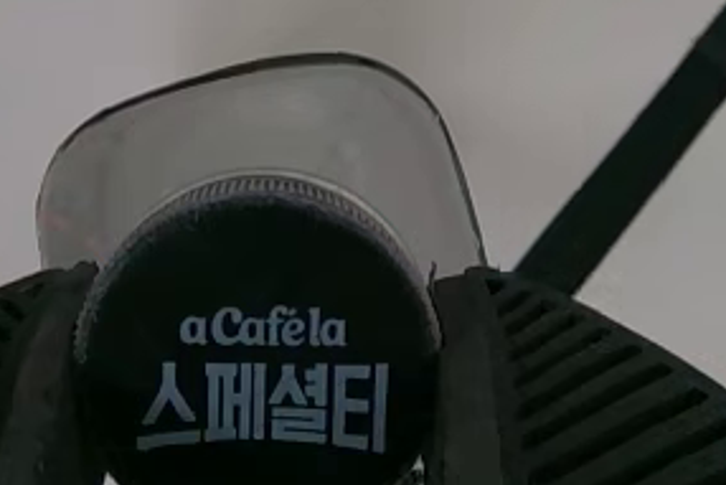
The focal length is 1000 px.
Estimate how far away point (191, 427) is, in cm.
10.4
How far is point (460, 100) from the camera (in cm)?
29.7
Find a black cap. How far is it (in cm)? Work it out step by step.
Pixel: (255, 333)
Edge pixels: (79, 359), (432, 359)
Apparent size = 432 − 79 = 353 px
True size ≈ 3.7 cm
Distance = focal length × true size / apparent size = 1000 × 3.7 / 353 = 10.5 cm
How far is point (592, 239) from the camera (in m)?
0.300
